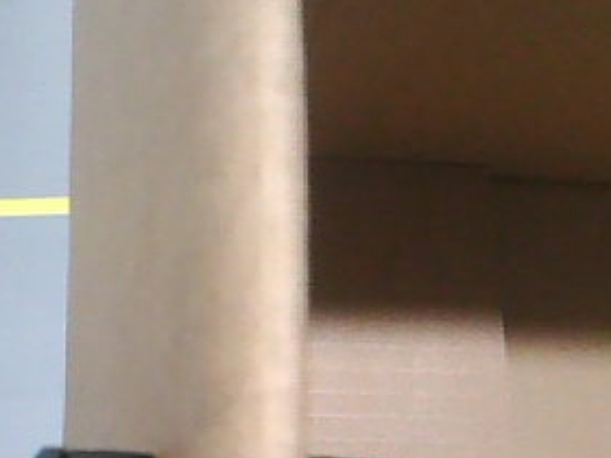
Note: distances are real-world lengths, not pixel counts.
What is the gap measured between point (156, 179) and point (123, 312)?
0.027 meters

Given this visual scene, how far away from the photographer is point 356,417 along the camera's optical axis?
33.0 centimetres

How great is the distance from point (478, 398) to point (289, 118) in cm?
25.0

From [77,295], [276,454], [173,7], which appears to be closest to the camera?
[276,454]

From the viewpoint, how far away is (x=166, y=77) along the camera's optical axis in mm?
142

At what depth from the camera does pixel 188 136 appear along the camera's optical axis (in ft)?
0.407

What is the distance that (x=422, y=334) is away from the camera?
347 millimetres

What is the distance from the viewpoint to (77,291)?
23.5 cm

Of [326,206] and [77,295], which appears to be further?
[326,206]

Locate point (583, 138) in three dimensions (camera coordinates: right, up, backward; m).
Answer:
(0.088, 0.029, -0.358)

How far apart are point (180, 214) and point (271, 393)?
0.118ft

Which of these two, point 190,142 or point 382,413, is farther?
point 382,413

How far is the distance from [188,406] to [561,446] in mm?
263

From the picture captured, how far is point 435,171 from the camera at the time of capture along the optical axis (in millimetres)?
377

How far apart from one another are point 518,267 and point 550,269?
0.48 inches

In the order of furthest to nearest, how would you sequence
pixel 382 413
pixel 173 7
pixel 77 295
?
1. pixel 382 413
2. pixel 77 295
3. pixel 173 7

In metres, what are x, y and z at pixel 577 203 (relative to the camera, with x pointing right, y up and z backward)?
(0.094, 0.008, -0.389)

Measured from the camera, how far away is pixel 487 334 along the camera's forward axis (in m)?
0.354

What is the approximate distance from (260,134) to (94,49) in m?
0.130

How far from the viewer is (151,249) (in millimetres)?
142

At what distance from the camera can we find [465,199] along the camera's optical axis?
37.6 cm

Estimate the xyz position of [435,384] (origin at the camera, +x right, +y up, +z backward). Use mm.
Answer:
(40, -49, -341)

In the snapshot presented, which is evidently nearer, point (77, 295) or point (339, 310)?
point (77, 295)
